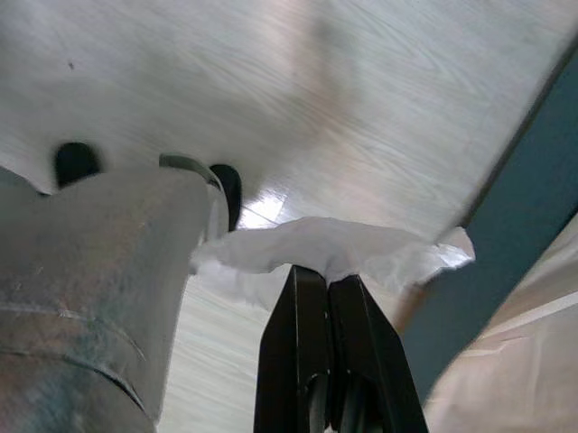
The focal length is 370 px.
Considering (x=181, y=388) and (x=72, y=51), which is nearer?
(x=72, y=51)

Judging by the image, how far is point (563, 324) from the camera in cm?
32.5

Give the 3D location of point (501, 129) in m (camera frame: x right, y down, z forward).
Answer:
(0.335, -0.128, 0.579)

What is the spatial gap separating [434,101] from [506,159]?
140 millimetres

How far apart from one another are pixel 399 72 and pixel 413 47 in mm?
40

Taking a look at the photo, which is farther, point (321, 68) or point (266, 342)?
point (321, 68)

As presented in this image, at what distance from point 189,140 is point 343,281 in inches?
20.54

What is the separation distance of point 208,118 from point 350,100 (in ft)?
0.720

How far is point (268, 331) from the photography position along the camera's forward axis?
0.076m

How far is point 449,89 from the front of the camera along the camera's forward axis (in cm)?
56.5

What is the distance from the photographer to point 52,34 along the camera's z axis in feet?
1.749

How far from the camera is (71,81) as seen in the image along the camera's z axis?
1.785ft

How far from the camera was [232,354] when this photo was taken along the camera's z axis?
670mm

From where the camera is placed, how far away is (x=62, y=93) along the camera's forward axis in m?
0.547

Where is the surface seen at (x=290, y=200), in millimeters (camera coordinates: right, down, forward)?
(2, -16, 592)

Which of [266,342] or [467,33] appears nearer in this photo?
[266,342]

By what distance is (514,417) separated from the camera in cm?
33.1
